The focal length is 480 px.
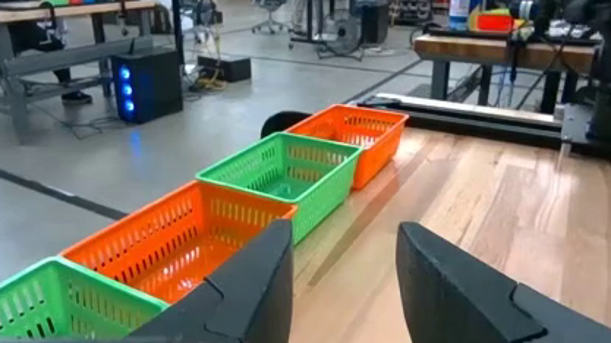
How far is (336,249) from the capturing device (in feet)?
1.441

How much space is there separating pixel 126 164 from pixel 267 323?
2837mm

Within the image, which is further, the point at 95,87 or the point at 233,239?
the point at 95,87

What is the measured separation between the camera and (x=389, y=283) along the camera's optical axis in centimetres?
39.2

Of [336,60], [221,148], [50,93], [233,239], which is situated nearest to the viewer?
[233,239]

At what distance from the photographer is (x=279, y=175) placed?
0.561 m

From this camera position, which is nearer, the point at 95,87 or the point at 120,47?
the point at 120,47

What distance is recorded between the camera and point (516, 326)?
0.205 ft

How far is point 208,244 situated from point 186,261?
28 mm

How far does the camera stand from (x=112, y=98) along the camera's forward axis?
365.9 cm

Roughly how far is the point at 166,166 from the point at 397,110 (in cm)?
210.7

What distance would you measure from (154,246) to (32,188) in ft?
7.951

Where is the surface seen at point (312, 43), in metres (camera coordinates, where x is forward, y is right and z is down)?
(5.656, 0.087, -1.532)

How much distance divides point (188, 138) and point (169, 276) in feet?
9.138

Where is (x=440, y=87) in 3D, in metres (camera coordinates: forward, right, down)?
(1.736, 0.495, -0.310)

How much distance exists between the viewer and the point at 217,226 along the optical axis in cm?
44.2

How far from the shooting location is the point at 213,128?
3273 millimetres

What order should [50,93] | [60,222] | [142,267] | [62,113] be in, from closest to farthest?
[142,267] → [60,222] → [50,93] → [62,113]

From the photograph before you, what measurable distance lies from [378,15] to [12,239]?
14.723 feet

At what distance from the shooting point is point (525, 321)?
63 mm

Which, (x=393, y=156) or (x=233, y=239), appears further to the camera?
(x=393, y=156)

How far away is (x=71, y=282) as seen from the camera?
31.4cm

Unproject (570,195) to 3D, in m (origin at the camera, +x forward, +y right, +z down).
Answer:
(0.540, 0.305, 0.028)
